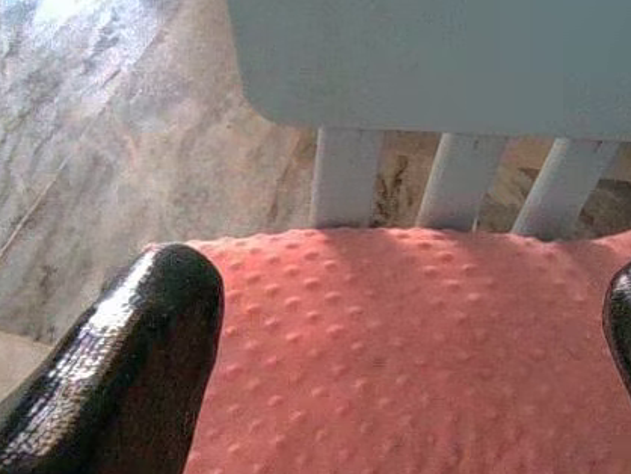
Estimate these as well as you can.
The spot at column 79, row 82 and the spot at column 544, row 346: which is further from the camera?
Answer: The spot at column 79, row 82
Compute the depth difference, the spot at column 281, row 195 minus the spot at column 551, row 43.
Answer: 22.1 inches
Tell me how far it is between the spot at column 544, row 346 and the spot at column 322, row 470.
Answer: 6.7 inches
Which has the larger distance to the camera, the spot at column 322, row 470 or the spot at column 80, row 133?
Answer: The spot at column 80, row 133
Estimate the real-world distance between the spot at column 79, row 82 and the spot at column 281, row 195.
Answer: 14.8 inches
